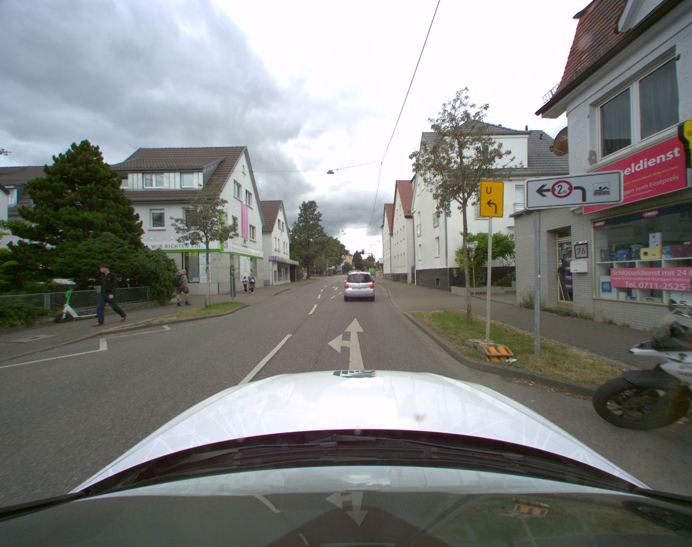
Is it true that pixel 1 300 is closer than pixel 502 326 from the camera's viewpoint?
No

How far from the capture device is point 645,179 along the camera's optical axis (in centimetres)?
534

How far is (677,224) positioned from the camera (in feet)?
23.2

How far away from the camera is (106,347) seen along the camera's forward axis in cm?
578

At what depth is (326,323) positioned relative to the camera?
7804 millimetres

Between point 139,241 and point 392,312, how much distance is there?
13.5 m

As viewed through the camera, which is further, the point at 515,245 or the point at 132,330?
the point at 515,245

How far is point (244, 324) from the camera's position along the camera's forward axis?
814 centimetres

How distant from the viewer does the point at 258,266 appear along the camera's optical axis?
2660cm

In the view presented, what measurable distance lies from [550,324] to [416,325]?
11.0 feet

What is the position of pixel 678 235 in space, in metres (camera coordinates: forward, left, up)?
(7.05, -8.92, 0.99)

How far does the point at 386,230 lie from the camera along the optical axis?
44.0m

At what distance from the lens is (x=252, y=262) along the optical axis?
26146 millimetres

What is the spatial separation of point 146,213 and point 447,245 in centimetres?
2092

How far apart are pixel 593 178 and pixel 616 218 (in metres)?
3.37

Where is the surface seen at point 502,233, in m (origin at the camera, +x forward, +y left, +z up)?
(16.59, -9.69, 2.46)

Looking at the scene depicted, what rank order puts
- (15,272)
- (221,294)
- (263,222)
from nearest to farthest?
(15,272)
(221,294)
(263,222)

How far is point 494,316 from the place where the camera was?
813cm

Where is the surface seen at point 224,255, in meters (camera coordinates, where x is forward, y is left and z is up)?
(19.34, 9.47, 1.22)

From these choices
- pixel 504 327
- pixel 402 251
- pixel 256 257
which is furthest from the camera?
pixel 402 251

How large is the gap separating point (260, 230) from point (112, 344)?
22.7 metres

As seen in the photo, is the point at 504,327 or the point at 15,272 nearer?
the point at 504,327

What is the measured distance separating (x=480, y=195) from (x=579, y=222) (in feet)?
16.1
